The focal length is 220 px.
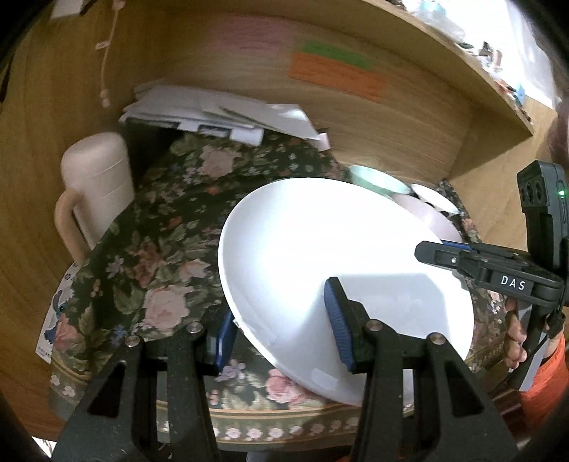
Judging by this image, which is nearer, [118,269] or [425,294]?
[425,294]

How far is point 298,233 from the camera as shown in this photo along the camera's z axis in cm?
15.4

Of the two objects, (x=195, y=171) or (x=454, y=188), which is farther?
(x=454, y=188)

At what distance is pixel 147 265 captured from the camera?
22.3cm

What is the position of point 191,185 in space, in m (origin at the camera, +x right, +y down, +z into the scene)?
(-0.148, -0.069, 0.320)

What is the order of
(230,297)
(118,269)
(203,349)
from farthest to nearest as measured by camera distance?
(118,269) → (230,297) → (203,349)

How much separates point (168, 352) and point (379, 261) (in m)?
0.153

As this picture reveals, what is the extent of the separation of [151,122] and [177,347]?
281mm

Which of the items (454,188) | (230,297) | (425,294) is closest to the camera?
(230,297)

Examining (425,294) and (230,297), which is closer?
(230,297)

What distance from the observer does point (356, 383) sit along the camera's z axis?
8.2 cm

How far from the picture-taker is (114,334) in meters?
0.155

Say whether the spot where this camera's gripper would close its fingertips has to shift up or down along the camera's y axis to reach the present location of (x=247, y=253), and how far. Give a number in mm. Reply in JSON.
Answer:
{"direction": "up", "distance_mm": 21}

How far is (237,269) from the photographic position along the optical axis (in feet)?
0.366

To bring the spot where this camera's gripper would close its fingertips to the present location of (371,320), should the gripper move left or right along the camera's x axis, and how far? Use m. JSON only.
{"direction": "right", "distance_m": 0.035}

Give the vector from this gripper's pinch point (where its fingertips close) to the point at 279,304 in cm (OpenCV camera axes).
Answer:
(-0.2, 0.6, -1.7)

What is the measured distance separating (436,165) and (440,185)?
0.243 feet

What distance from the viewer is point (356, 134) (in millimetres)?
450

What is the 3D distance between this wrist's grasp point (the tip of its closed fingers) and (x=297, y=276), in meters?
0.010

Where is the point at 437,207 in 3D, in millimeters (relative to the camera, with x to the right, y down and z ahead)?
(335, -47, 392)

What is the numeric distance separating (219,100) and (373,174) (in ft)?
1.279

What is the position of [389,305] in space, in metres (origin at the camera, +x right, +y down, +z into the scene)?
(0.073, 0.053, 0.133)

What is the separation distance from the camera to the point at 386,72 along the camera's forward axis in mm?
345

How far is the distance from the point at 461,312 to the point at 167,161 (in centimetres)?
39.0

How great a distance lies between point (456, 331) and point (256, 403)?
17.0cm

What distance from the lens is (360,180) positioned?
16.05 inches

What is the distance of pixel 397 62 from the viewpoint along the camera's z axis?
0.324 m
